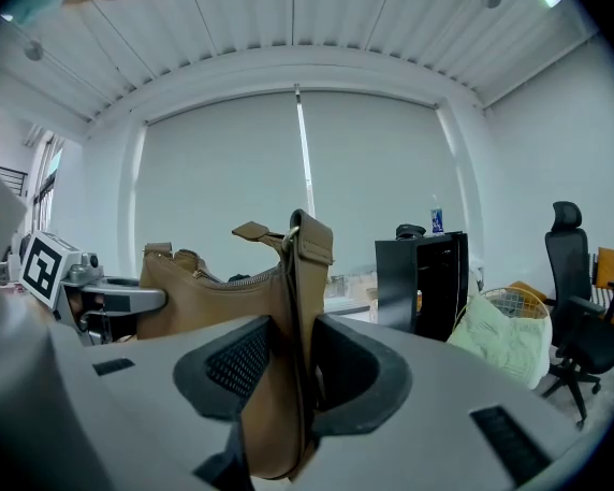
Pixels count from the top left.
Work out how far the spot at pixel column 320, row 204 is from the camera's viewpoint.
1) 16.4 ft
2) 32.1 ft
3) 4.3 ft
4) 8.3 ft
Answer: 3
Work out how far the spot at pixel column 159, row 195 is from the camera's viewpoint.
1) 12.9 ft
2) 7.0 ft
3) 3.8 ft
4) 2.0 ft
Answer: 3
Work out how far the spot at pixel column 390, row 162 is from the camera's viewpoint.
1) 4.5 ft
2) 2.9 ft
Answer: 1
Work out how far the spot at pixel column 283, row 88 is from the camera's viewpoint.
1) 4.0 ft
2) 2.0 ft
Answer: 1
